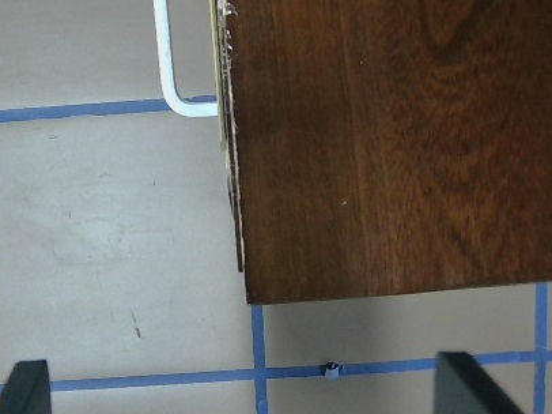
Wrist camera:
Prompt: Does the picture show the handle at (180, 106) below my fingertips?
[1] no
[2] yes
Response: 1

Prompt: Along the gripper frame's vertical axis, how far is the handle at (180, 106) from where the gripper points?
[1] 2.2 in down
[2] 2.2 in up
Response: 2

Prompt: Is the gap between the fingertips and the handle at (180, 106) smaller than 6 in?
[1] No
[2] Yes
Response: 1

